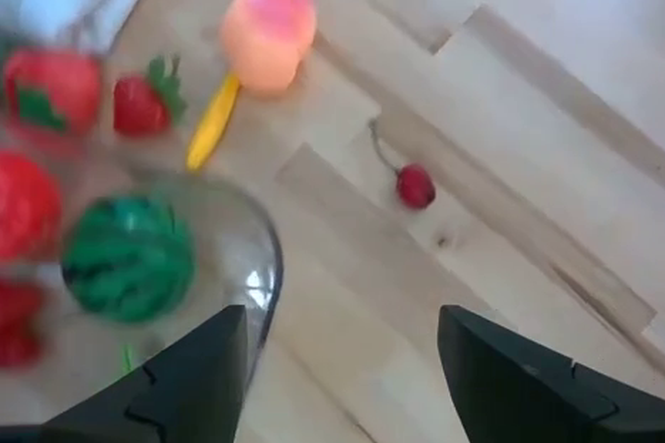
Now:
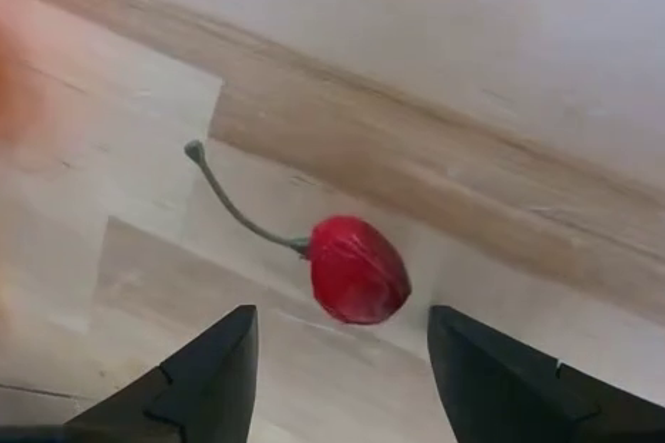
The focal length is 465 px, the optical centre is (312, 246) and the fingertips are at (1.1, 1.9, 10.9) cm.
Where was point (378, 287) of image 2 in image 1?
[426, 193]
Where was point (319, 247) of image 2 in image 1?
[406, 173]
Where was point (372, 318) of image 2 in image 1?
[422, 199]
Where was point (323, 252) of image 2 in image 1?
[408, 175]
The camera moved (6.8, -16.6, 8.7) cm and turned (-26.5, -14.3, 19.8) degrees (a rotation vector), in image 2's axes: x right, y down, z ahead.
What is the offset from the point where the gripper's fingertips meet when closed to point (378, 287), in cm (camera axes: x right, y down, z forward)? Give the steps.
Match in image 1: (426, 193)
Lens distortion: small
Without the rotation = (426, 193) rotated by (26.5, 14.3, -19.8) degrees = (522, -150)
Disparity in y = -150 - 287 = -437 px
Pixels from centre = -150 - 246 = -396 px
Depth = (focal length · move down - pixels from centre · move ahead) / disparity = (465 · (-16.6) - (-396) · 8.7) / (-437) = (-7719 - (-3445.2)) / (-437) = -4273.8 / (-437) = 9.8 cm
Right of the camera = (x - centre x) · depth / focal length = (378 - 312) · 9.8 / 465 = 1.4 cm
Down from the camera = (y - centre y) · depth / focal length = (287 - 246) · 9.8 / 465 = 0.9 cm
Offset = (right, down, depth) - fingertips = (1.4, 0.9, 9.8) - (1.1, 1.9, 10.9) = (0.3, -1.0, -1.1) cm
Is that point where the fingertips would close? maybe
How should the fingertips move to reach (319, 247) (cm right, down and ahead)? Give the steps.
Match in image 1: (406, 173)
Lens distortion: small
Without the rotation = (406, 173) rotated by (26.5, 14.3, -19.8) degrees = (488, -168)
Disparity in y = -168 - 247 = -415 px
Pixels from centre = -168 - 246 = -414 px
Depth = (focal length · move down - pixels from centre · move ahead) / disparity = (465 · (-16.6) - (-414) · 8.7) / (-415) = (-7719 - (-3601.8)) / (-415) = -4117.2 / (-415) = 9.9 cm
Right of the camera = (x - centre x) · depth / focal length = (319 - 312) · 9.9 / 465 = 0.1 cm
Down from the camera = (y - centre y) · depth / focal length = (247 - 246) · 9.9 / 465 = 0.0 cm
Offset = (right, down, depth) - fingertips = (0.1, 0.0, 9.9) - (1.1, 1.9, 10.9) = (-1.0, -1.9, -1.0) cm
Is that point where the fingertips would close? no
